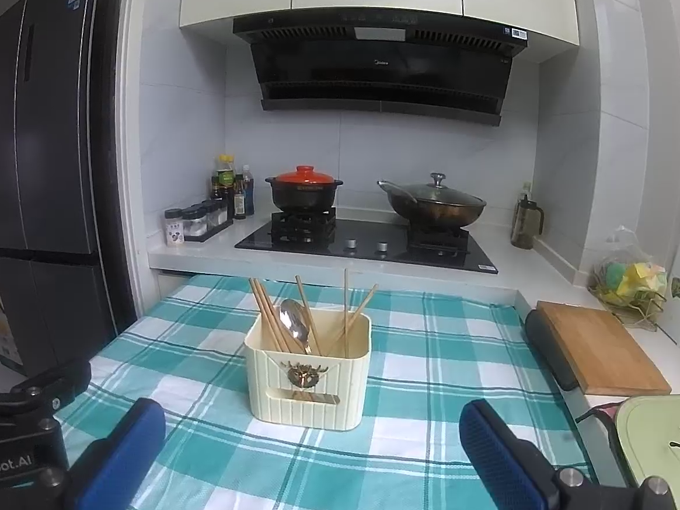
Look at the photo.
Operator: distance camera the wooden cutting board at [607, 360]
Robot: 466 mm.
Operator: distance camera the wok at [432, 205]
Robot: 950 mm.
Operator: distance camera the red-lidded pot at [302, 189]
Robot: 1075 mm.
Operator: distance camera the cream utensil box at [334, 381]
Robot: 444 mm.
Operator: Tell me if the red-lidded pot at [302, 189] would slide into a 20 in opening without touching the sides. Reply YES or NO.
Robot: YES
